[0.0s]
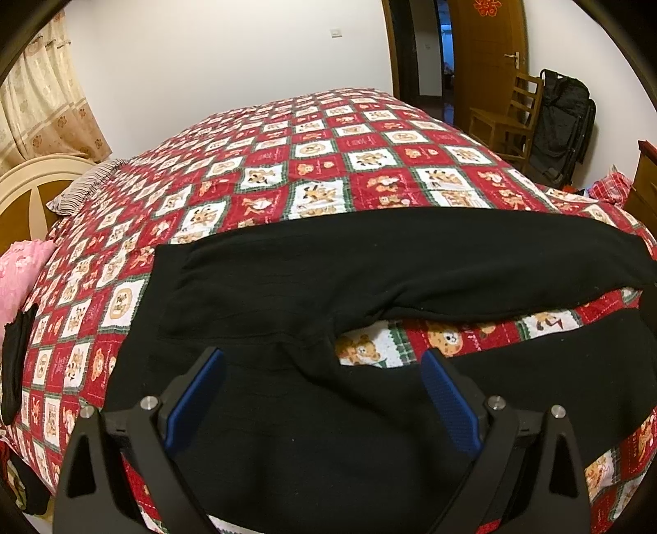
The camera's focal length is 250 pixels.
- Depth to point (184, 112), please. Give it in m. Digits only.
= 1.447
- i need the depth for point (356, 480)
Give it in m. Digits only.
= 0.121
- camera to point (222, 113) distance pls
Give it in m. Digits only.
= 1.124
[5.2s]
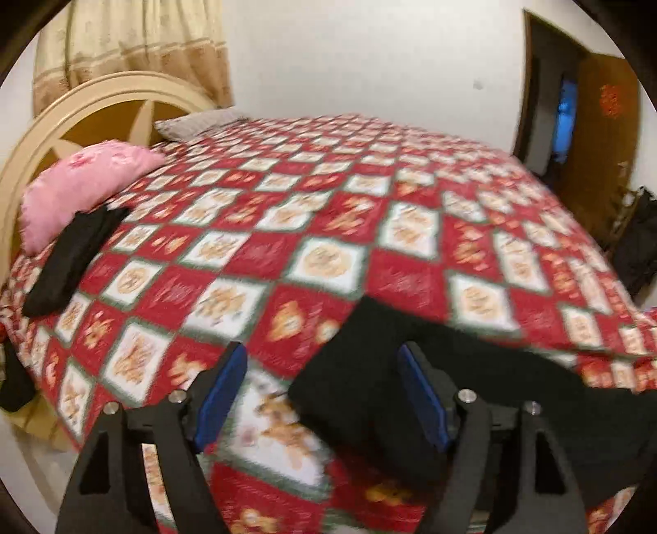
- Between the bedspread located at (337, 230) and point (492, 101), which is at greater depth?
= point (492, 101)
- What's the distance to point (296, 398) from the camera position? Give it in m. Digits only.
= 0.166
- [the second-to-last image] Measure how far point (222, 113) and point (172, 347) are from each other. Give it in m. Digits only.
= 1.429
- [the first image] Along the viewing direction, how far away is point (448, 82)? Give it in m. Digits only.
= 2.717
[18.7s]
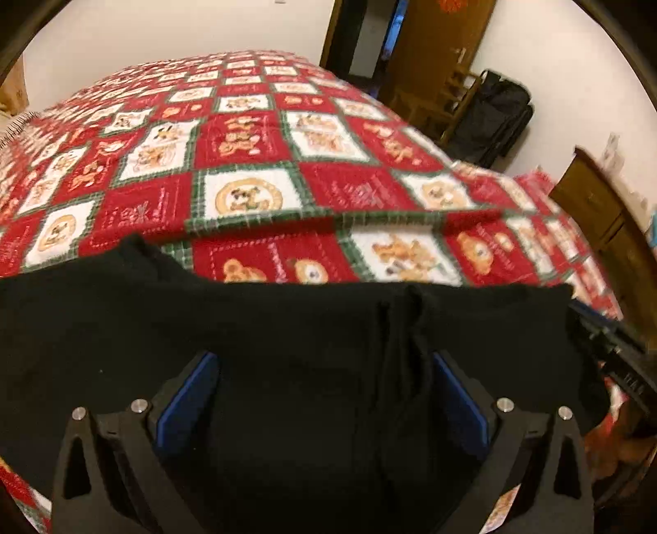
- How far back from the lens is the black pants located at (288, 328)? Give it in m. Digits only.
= 0.110
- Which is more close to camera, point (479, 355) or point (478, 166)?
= point (479, 355)
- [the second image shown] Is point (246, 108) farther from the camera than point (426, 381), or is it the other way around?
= point (246, 108)
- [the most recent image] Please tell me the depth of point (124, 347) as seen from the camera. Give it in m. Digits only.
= 0.092
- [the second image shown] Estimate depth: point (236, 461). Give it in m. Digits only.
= 0.145
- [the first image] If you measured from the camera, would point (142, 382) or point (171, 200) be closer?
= point (142, 382)
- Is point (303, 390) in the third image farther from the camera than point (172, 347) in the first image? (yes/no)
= no
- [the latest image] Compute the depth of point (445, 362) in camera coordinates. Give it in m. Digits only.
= 0.092
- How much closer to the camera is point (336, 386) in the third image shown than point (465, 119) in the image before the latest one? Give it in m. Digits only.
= 1.450
